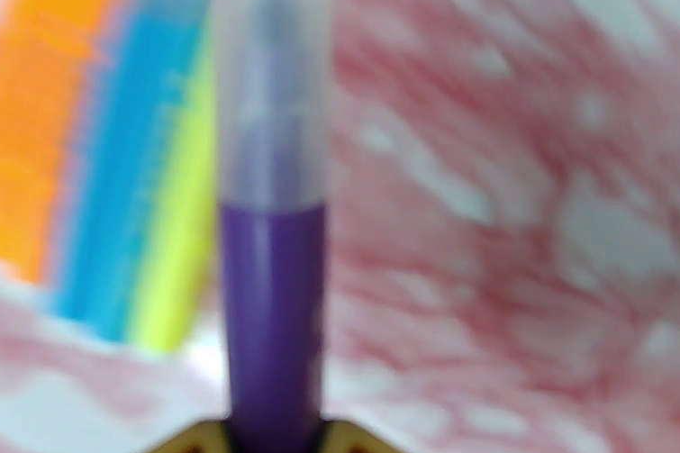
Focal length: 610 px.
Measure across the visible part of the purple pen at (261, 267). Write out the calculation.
True size ≈ 1.3 cm
Opposite edges: (222, 266), (324, 269)
Apparent size = √((324 − 222)² + (269 − 266)²) = 102 px
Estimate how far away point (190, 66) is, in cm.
15.6
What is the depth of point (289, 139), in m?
0.071
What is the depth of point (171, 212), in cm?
15.7
